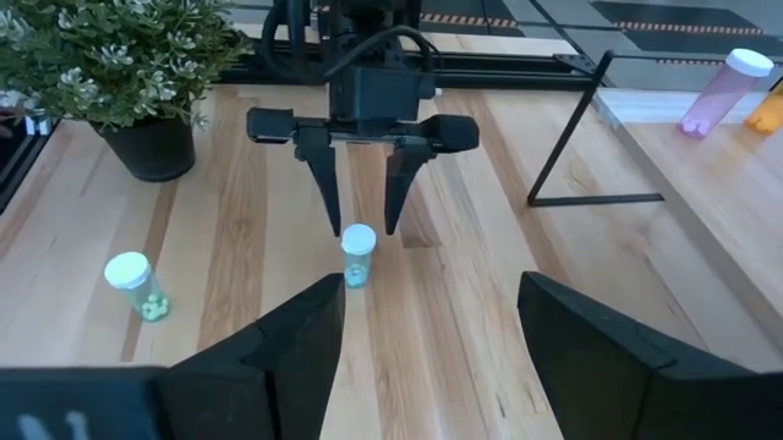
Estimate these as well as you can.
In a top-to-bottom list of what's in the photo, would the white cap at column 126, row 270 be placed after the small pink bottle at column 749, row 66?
yes
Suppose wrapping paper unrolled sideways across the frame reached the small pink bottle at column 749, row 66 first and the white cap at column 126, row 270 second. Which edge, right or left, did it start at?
right
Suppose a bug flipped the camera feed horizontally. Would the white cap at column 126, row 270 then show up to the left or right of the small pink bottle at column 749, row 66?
right
